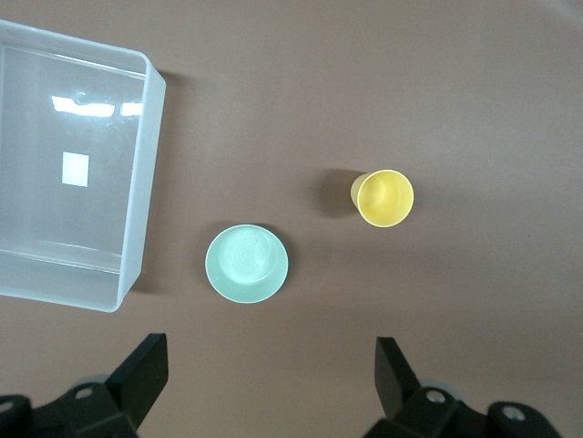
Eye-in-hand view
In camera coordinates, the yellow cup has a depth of 54 cm.
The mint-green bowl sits 56 cm from the camera.
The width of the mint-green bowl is 13 cm.
